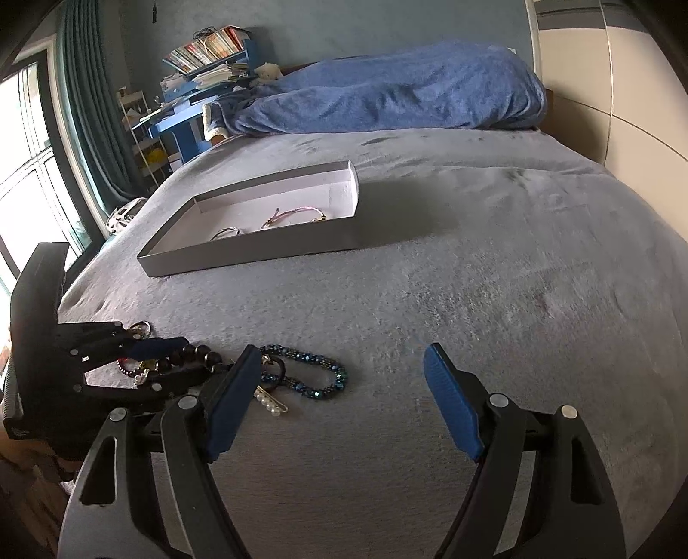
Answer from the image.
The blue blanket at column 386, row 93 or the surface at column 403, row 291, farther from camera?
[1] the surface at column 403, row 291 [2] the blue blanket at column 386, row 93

[2] the blue blanket at column 386, row 93

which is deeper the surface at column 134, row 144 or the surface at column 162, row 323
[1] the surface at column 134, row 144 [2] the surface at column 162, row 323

[1] the surface at column 134, row 144

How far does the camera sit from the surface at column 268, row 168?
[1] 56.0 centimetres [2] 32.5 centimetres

[1] 56.0 centimetres

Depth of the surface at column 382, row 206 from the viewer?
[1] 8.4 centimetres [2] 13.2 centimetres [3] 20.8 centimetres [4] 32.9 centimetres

[4] 32.9 centimetres

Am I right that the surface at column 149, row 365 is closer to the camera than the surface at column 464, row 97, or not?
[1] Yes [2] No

[1] Yes

